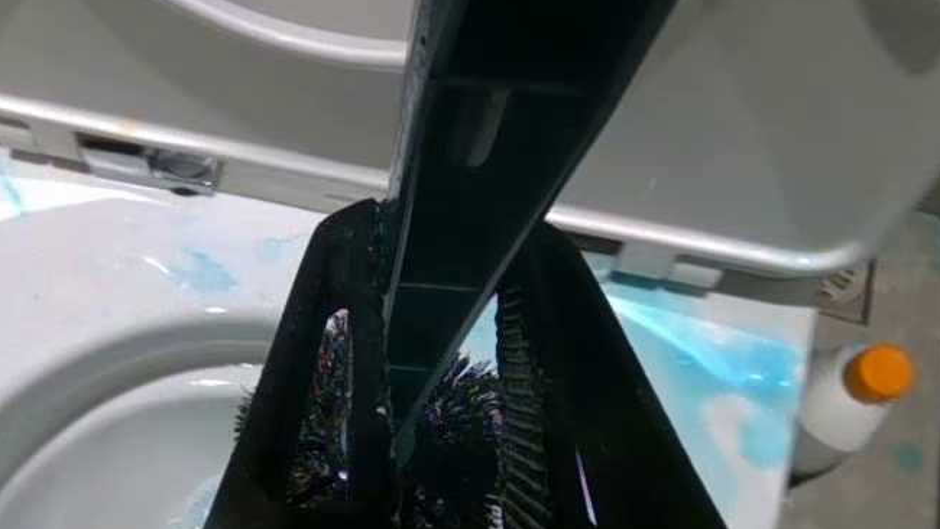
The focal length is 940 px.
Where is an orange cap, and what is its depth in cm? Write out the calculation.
Pixel: (881, 370)
Endpoints: (845, 382), (913, 365)
Size in the image = √((913 − 845)² + (382 − 365)²) = 70 px
Real size ≈ 4.2 cm
Distance from the camera = focal length × real size ÷ size in the image = 940 × 4.2 ÷ 70 = 56.4 cm
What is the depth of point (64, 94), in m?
0.39
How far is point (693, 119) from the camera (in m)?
0.32
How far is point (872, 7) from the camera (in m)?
0.26
